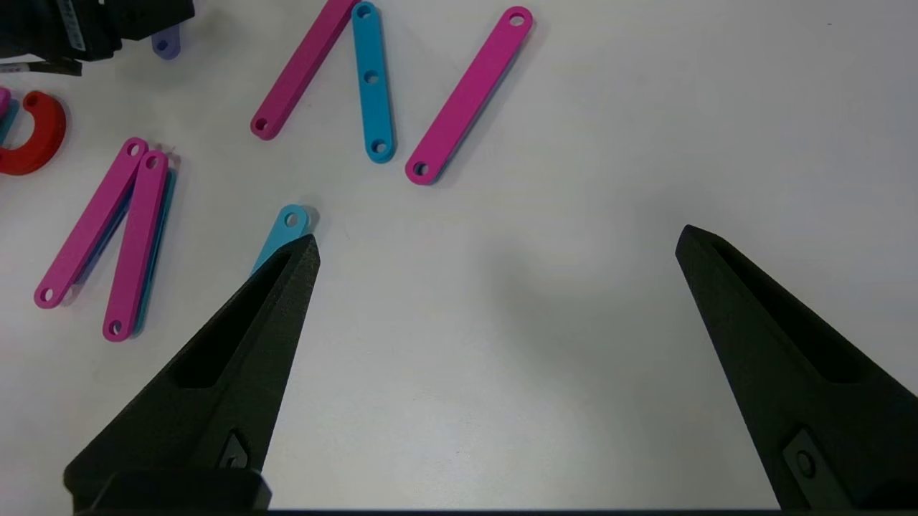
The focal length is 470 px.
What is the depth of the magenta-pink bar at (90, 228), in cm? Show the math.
Actual size ≈ 12.9 cm
Endpoints: (42, 308), (143, 140)
Apparent size = √((143 − 42)² + (308 − 140)²) = 196 px
Distance from the camera = focal length × actual size ÷ apparent size = 470 × 12.9 ÷ 196 = 30.9 cm
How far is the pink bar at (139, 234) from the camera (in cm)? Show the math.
Actual size ≈ 12.8 cm
Endpoints: (115, 341), (158, 151)
Apparent size = √((158 − 115)² + (341 − 151)²) = 195 px
Distance from the camera = focal length × actual size ÷ apparent size = 470 × 12.8 ÷ 195 = 30.9 cm
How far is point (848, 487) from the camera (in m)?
0.067
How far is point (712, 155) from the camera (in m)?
0.265
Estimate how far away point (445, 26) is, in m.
0.312
